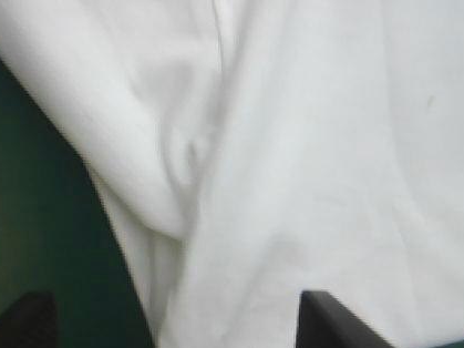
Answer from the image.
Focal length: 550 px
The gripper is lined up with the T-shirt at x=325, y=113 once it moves 0.07 m to the right and 0.02 m up.
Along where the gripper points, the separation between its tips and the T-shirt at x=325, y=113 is 0.13 m.
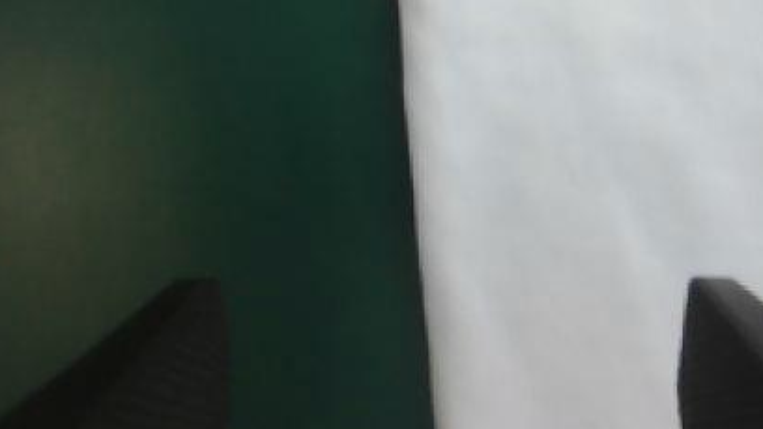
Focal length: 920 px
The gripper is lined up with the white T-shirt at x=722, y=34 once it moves 0.05 m to the right and 0.02 m up.
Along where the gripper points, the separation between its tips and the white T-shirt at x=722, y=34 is 0.07 m.
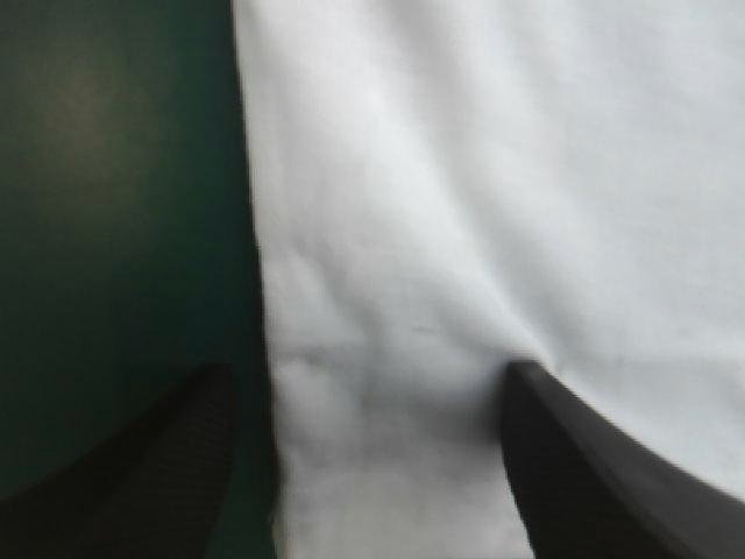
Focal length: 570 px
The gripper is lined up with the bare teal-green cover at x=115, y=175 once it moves 0.05 m to the left and 0.05 m up.
